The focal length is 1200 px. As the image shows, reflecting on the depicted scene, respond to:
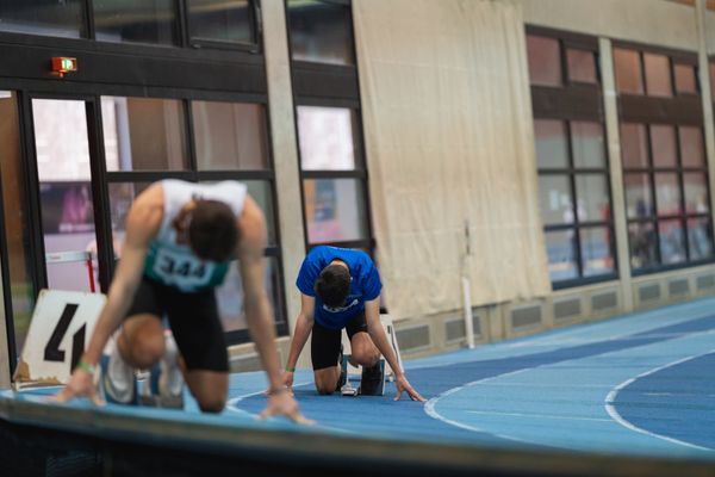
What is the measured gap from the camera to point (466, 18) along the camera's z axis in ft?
51.4

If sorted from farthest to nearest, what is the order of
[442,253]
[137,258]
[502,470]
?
[442,253] > [137,258] > [502,470]

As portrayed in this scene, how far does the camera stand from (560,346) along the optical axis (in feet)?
46.5

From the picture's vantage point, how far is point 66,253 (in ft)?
34.1

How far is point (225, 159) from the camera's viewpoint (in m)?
12.2

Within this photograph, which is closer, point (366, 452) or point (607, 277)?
point (366, 452)

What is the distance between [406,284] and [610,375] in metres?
4.40

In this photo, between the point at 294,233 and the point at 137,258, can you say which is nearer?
the point at 137,258

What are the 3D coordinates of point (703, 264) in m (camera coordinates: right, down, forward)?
(6.24, 0.46, 21.66)

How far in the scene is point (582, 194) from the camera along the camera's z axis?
18.5 meters

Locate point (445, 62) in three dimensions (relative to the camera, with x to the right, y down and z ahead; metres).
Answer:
(1.11, -2.22, 15.18)

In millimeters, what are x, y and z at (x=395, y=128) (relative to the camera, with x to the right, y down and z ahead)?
(444, -1304, 14219)

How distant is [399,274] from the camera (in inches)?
556

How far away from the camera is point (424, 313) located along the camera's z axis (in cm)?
1454

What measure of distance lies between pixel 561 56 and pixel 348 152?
554cm

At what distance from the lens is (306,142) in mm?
13320

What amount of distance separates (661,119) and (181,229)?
17420mm

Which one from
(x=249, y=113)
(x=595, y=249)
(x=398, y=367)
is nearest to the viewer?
(x=398, y=367)

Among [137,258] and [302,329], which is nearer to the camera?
[137,258]

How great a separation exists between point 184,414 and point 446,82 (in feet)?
37.8

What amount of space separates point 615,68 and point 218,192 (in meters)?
16.1

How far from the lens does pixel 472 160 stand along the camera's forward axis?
15.6 meters

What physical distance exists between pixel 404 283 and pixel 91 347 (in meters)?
9.97
